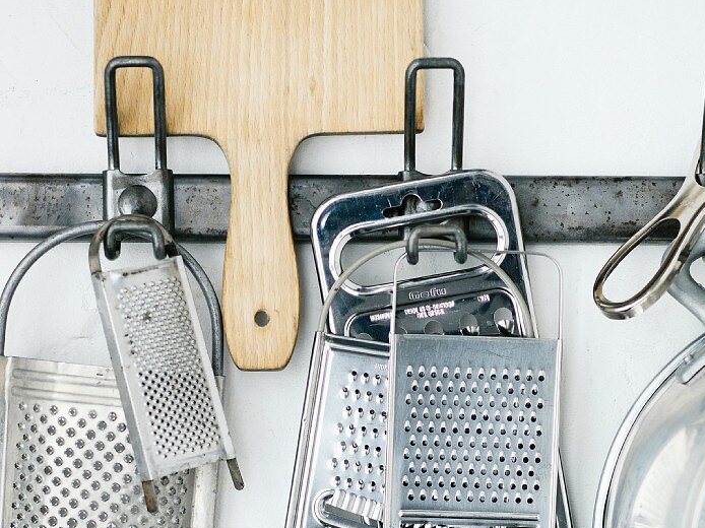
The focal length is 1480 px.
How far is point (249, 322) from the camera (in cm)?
68.5
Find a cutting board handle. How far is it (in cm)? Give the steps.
Pixel: (260, 259)
Endpoints: (258, 145), (260, 369)
Span in pixels = √((260 − 258)² + (369 − 145)²) = 224 px
True span ≈ 10.3 cm
Depth = focal length × true span / span in pixels = 1480 × 10.3 / 224 = 68.1 cm
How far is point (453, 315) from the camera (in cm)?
69.7
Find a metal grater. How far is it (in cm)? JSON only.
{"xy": [341, 526], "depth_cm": 68.8}
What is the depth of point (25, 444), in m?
0.68
